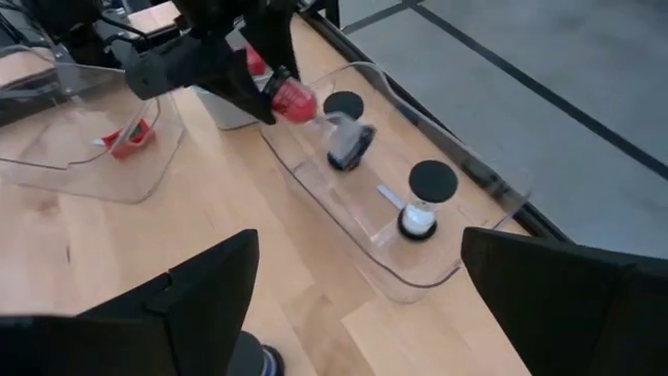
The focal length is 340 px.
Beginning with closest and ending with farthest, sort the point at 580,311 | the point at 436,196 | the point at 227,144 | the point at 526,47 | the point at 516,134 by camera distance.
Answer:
the point at 580,311 → the point at 436,196 → the point at 227,144 → the point at 516,134 → the point at 526,47

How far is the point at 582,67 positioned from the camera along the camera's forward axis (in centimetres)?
178.2

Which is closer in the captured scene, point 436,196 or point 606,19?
point 436,196

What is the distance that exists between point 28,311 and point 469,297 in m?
0.493

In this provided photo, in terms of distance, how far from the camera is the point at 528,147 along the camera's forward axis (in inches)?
60.17

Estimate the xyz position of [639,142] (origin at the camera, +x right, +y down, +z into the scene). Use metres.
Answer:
(1.374, -0.198, 1.509)

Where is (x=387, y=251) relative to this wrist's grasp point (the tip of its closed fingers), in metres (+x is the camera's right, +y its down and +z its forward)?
(0.053, 0.057, 0.290)

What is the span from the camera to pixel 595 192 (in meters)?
1.388

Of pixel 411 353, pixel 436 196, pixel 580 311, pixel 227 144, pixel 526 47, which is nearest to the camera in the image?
pixel 580 311

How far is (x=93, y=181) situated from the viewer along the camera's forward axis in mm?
468

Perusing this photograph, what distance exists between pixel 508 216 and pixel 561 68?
1820mm

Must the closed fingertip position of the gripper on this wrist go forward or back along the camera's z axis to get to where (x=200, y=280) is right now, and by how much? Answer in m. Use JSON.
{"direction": "back", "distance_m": 0.039}

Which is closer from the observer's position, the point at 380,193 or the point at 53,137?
the point at 380,193

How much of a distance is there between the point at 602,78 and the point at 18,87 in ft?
7.457

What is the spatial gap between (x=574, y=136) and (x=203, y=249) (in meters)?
1.733

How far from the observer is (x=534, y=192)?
1406 mm

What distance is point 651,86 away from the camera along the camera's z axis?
1684mm

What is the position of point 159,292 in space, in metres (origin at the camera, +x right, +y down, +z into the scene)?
(-0.033, 0.020, 0.065)

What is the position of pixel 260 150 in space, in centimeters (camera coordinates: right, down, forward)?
(-10.4, -5.1, 48.6)

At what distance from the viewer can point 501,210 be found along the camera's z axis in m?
0.420

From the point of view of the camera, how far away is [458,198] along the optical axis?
431mm

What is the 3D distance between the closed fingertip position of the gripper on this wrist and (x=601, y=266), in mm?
61

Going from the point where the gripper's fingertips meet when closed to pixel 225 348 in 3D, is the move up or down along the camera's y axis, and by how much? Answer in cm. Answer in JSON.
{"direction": "down", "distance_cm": 2.1}

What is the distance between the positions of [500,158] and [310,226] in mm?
1343

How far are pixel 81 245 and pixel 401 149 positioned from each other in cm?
43.0

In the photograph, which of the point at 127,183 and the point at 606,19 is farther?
the point at 606,19

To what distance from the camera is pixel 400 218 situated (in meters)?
0.412
